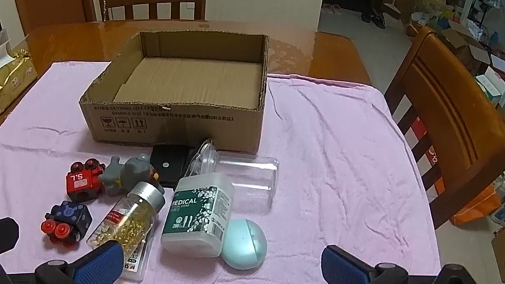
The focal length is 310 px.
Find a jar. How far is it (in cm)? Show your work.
Position in the image: (129, 221)
Endpoints: (112, 208), (146, 235)
Apparent span = √((146 - 112)² + (235 - 208)²) = 43 px
Actual span ≈ 4.6 cm
Distance from the camera = focal length × actual span / apparent span = 310 × 4.6 / 43 = 33.2 cm
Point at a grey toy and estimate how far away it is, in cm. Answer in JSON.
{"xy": [120, 178], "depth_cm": 35.6}
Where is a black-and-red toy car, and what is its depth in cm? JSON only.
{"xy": [83, 184], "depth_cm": 35.8}
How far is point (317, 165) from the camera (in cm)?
41.7
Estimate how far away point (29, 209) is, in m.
0.361
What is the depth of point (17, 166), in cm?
40.9
